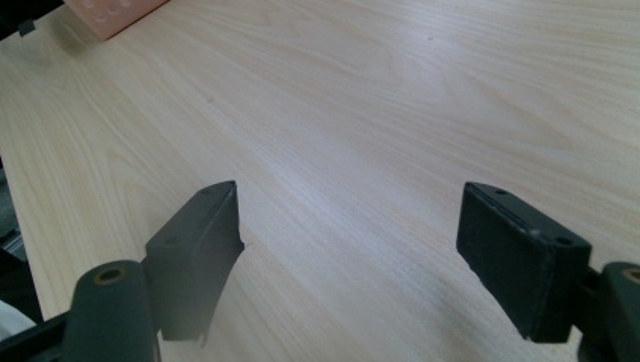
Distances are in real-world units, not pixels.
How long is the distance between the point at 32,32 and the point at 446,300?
1.898ft

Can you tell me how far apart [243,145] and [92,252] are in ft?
0.348

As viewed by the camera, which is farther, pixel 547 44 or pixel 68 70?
pixel 68 70

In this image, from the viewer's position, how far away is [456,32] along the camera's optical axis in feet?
0.713

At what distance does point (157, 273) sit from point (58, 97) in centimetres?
33.5

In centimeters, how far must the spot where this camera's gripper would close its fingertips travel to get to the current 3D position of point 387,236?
4.8

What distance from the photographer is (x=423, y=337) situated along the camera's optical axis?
0.406ft

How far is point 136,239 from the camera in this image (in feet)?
0.607

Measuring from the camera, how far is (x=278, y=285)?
15.0 centimetres

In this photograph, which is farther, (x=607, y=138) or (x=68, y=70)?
(x=68, y=70)

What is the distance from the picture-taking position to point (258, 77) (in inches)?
9.58

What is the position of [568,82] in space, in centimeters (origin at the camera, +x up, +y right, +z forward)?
(5.2, 13.2, 17.3)

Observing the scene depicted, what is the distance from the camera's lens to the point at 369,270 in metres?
0.143

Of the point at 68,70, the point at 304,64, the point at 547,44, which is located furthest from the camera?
the point at 68,70

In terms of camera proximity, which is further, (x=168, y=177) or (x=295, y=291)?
(x=168, y=177)

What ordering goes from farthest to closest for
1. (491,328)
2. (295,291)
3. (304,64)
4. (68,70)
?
(68,70), (304,64), (295,291), (491,328)

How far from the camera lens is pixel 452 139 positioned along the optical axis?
0.171m

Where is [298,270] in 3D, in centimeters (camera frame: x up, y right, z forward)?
(-4.2, -1.0, 15.1)

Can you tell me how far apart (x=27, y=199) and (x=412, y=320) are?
266 mm

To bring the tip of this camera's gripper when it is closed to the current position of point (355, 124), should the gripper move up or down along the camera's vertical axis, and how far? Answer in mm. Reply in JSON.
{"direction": "up", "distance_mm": 40}

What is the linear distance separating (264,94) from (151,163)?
0.090 meters

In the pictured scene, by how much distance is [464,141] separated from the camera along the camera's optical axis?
169 mm

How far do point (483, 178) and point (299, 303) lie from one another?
103 mm

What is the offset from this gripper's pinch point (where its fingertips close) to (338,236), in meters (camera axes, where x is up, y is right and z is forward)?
(-0.020, 0.000, 0.044)

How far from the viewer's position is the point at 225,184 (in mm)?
103

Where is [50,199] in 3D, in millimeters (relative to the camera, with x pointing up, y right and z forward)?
(-13, -184, 223)

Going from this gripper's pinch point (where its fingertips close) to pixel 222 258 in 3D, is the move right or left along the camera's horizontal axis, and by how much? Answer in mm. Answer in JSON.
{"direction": "left", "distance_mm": 35}
